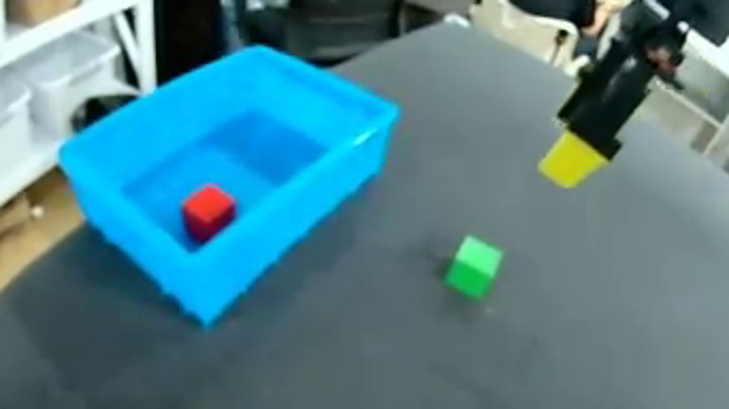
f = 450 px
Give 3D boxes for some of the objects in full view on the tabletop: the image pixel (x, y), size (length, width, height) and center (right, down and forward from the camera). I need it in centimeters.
1. green cube: [476, 263], [3.2, 3.0, 2.9], [8.2, 5.0, 33.3] cm

